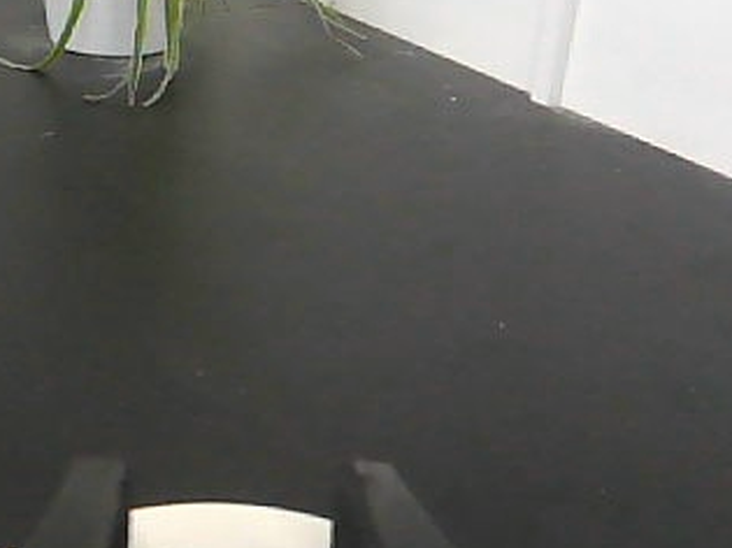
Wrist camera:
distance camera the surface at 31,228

About 79.0 cm.

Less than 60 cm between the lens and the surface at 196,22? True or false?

false

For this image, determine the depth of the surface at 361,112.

Roughly 108.0 cm.

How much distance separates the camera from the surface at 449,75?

Its depth is about 121.6 cm.

